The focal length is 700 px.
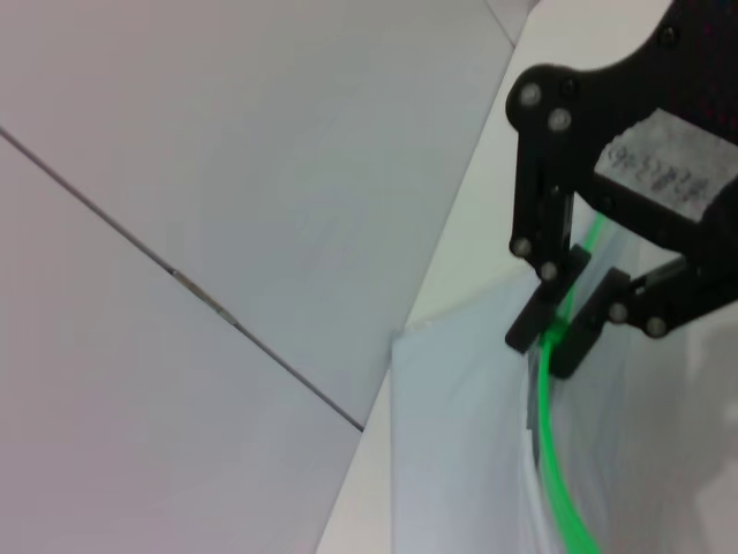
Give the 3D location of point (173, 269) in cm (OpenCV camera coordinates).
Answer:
(-9.8, -0.6, 36.9)

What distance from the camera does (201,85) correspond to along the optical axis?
38.9 centimetres

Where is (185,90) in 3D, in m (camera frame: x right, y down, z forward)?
(-0.095, -0.102, 0.381)

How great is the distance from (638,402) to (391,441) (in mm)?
156

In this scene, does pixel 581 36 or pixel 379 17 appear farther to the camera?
pixel 581 36

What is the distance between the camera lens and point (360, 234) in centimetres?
47.7

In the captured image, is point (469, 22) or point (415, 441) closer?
point (415, 441)

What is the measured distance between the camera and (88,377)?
33.1cm

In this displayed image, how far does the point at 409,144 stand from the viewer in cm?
52.7

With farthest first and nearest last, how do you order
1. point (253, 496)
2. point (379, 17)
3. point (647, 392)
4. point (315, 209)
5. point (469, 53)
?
point (469, 53)
point (379, 17)
point (315, 209)
point (253, 496)
point (647, 392)

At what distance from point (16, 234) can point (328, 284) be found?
19.1 centimetres

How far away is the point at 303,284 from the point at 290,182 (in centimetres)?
6.3

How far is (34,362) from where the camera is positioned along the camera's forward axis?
0.314m

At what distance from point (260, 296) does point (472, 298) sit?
0.494 ft

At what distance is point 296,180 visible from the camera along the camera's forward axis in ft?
1.434

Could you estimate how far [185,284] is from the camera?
0.373m

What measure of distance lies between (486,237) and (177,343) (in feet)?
0.805

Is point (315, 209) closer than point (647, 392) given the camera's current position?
No

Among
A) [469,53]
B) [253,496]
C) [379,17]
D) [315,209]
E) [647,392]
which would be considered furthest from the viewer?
[469,53]

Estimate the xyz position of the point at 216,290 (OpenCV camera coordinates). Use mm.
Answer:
(-80, 6, 387)

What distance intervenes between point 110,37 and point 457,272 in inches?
10.77

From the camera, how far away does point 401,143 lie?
1.705 feet

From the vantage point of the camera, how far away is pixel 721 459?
0.300 m
